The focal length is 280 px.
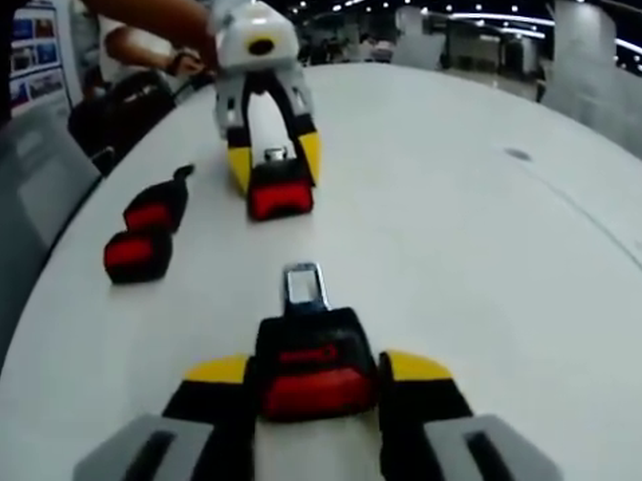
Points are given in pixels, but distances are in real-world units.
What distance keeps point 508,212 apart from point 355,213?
0.462 feet

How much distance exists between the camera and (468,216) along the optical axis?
0.694ft

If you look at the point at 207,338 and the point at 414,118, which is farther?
the point at 414,118

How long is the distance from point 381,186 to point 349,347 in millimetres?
183

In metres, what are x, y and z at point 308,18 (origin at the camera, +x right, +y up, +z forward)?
(-0.205, 4.972, 4.873)

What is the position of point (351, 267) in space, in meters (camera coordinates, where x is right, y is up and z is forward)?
(0.020, -0.017, 0.179)

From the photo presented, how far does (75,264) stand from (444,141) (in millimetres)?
468

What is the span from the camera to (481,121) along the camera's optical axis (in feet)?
1.443

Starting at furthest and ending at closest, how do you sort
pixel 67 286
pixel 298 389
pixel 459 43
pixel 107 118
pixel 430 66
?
pixel 459 43, pixel 430 66, pixel 107 118, pixel 67 286, pixel 298 389

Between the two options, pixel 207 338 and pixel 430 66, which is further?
pixel 430 66

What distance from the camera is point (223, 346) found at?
5.44 inches

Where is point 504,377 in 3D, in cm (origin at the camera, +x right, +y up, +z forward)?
(9.3, -6.9, 10.7)

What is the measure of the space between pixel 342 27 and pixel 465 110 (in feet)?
20.580

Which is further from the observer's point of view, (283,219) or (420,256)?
(283,219)

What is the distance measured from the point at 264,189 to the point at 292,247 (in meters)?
0.050

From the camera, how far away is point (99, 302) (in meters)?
0.162

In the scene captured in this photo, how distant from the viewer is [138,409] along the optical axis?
104mm

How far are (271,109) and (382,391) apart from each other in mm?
602

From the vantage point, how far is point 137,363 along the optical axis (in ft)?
0.414

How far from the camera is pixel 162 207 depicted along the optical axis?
0.674ft

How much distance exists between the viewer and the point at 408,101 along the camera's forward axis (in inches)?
21.84

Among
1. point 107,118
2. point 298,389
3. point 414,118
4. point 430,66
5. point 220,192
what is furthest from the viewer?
point 430,66

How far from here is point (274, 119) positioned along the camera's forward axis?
0.484 m
